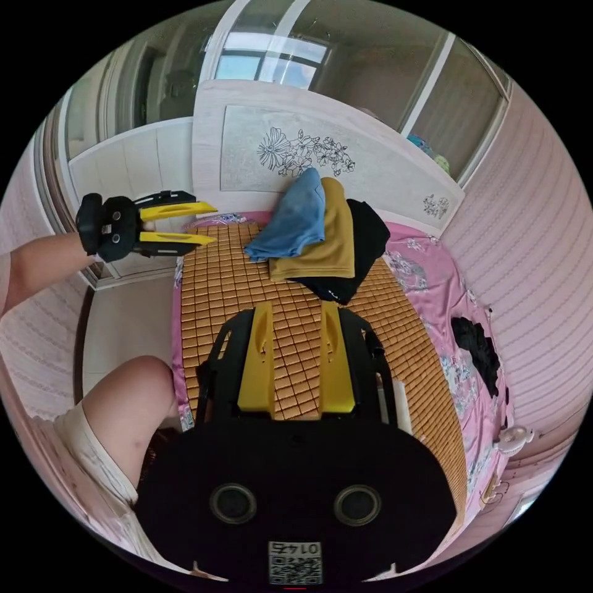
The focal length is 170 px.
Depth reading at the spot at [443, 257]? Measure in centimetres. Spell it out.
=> One hundred ten centimetres
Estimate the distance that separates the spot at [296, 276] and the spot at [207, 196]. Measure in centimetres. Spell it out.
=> Fifty-two centimetres
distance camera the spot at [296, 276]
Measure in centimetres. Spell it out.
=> Forty-nine centimetres
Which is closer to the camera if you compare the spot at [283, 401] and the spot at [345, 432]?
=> The spot at [345, 432]
